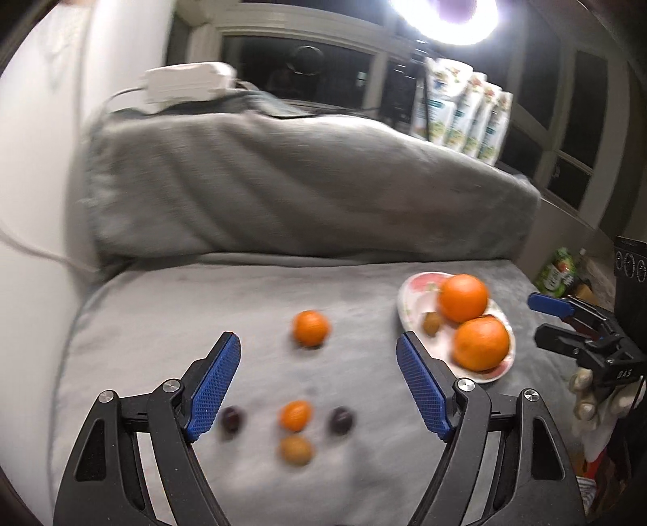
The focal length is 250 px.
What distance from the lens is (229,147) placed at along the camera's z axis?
236 mm

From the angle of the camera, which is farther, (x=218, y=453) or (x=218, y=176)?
(x=218, y=176)

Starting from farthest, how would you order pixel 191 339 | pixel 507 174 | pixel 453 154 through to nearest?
1. pixel 507 174
2. pixel 453 154
3. pixel 191 339

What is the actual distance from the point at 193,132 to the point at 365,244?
27.6 centimetres

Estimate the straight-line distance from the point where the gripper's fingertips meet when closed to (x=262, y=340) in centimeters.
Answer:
13.3

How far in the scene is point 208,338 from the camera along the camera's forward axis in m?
0.232

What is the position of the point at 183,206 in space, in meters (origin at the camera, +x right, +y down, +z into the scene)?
(-0.166, -0.077, 0.268)

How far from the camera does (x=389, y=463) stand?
15.7 cm

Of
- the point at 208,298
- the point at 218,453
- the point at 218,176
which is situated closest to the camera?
the point at 218,453

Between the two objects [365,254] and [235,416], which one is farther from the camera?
[365,254]

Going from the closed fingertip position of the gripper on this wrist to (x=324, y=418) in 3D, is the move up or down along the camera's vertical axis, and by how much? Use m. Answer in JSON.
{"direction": "down", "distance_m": 0.096}

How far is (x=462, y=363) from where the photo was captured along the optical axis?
0.225 m

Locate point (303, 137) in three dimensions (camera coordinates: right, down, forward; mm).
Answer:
(-17, -141, 242)

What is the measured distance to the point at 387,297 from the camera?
0.324m

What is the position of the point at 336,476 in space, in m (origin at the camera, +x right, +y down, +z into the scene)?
(0.014, 0.165, 0.146)

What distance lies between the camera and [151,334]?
21.6 centimetres

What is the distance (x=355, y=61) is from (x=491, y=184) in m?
0.923

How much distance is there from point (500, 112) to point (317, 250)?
0.613 m

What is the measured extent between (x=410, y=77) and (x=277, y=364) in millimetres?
437

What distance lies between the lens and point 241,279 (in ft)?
1.005

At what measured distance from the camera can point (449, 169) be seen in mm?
307

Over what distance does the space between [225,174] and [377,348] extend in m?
0.257

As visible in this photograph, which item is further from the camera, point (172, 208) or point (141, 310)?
point (172, 208)

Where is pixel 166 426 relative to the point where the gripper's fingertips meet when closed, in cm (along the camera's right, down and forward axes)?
(-4.4, 1.1, -7.9)

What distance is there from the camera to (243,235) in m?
0.308

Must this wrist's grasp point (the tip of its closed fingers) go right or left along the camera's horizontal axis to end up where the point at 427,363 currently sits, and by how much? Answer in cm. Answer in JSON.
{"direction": "right", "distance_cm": 4.4}

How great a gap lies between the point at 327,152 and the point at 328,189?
46mm
